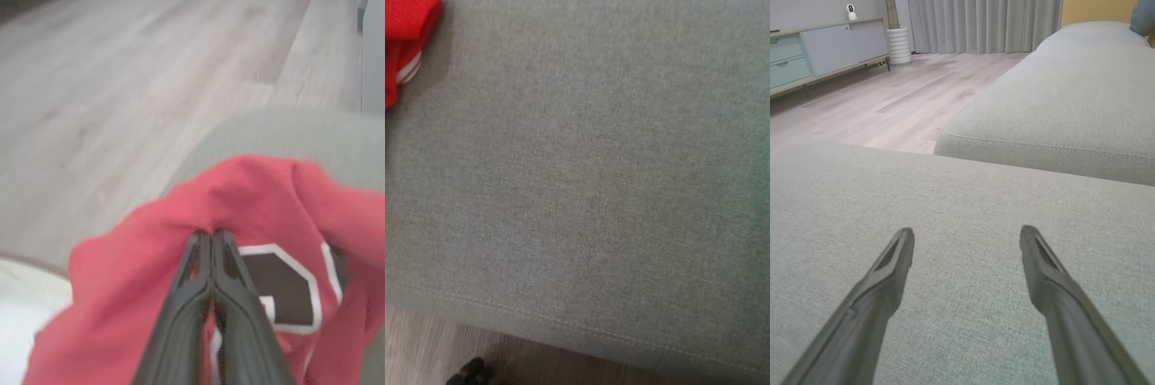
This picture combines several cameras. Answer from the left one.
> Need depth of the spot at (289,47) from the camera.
Depth: 135.3 centimetres.
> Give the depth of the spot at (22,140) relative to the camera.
About 96.4 centimetres from the camera.
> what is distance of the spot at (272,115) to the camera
Roughly 32.3 centimetres.
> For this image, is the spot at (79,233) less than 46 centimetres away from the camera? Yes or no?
No
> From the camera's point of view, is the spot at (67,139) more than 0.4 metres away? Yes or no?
Yes
